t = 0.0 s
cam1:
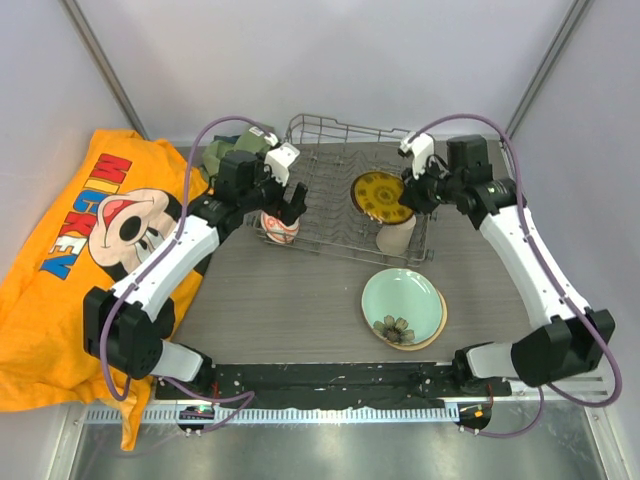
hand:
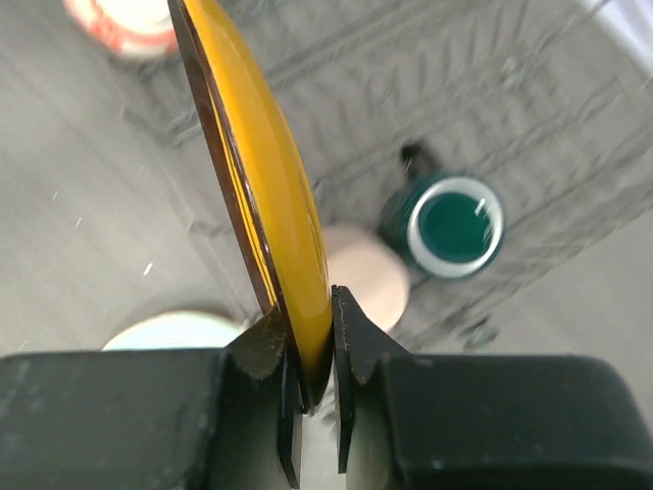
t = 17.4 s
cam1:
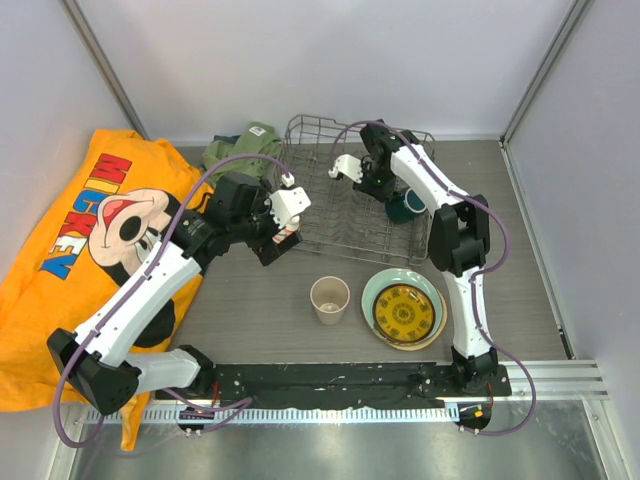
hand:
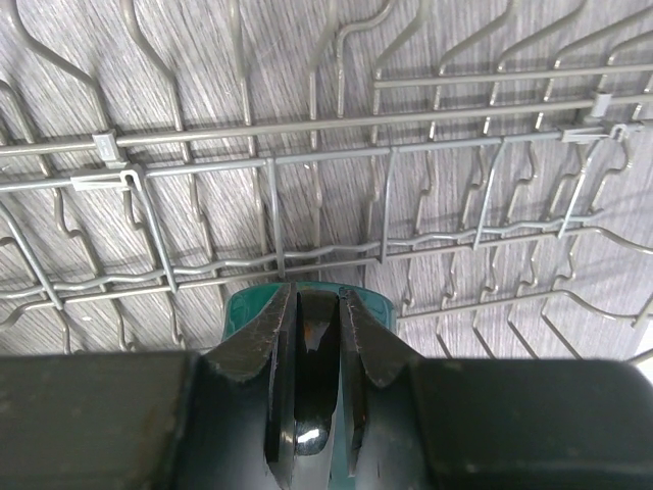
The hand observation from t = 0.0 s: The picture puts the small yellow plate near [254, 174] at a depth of 77 millimeters.
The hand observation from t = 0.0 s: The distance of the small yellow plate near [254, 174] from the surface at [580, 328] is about 426 millimeters.
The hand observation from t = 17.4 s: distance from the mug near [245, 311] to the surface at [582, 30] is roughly 199 millimeters
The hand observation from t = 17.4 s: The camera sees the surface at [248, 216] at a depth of 206 millimeters.
